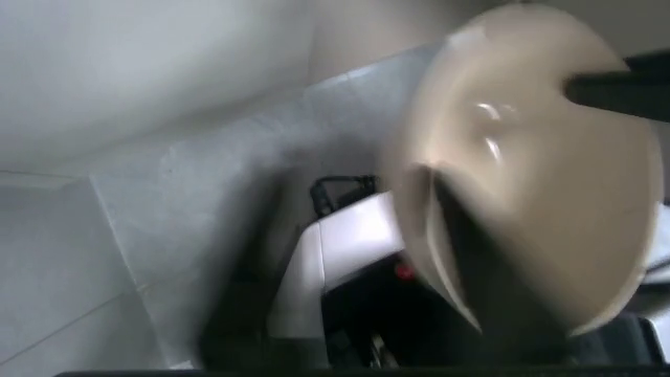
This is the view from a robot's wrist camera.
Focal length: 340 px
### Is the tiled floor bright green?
No, the tiled floor is grey.

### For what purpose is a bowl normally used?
A bowl is normally used for holding or serving food.

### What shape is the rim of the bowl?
The rim of the bowl is round.

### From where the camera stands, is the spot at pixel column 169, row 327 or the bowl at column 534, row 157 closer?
the bowl at column 534, row 157

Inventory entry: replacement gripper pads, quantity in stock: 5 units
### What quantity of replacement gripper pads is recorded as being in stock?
5 units

